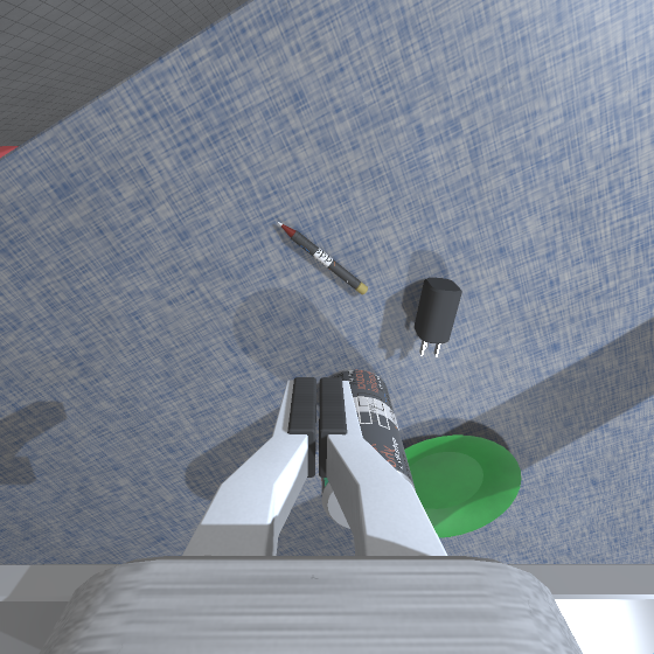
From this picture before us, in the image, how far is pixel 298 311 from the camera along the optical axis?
1.053 feet

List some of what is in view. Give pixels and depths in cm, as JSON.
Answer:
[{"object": "charger", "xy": [437, 312], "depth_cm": 28.8}, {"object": "plate", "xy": [463, 481], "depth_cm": 41.7}, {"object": "pen", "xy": [325, 259], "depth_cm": 29.2}]

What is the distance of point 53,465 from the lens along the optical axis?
398 millimetres

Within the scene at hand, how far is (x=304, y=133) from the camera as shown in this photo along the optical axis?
0.259 meters

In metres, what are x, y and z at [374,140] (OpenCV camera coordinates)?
(0.034, -0.132, 0.262)

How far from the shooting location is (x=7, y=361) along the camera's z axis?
1.108 ft

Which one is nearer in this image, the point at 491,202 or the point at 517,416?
the point at 491,202

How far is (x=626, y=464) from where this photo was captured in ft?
1.363

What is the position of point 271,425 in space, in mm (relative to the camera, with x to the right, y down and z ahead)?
(-57, 101, 379)

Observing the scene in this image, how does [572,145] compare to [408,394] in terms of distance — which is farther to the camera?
[408,394]

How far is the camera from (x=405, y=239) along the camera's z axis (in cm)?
29.4

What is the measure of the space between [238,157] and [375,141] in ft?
0.322

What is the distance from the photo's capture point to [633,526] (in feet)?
1.530

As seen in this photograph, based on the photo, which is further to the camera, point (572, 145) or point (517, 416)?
point (517, 416)

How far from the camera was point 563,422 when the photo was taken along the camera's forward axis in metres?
0.385

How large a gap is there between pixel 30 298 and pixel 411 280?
0.321 metres

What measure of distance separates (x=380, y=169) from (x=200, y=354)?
0.723ft

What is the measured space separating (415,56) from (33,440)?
48.7 centimetres
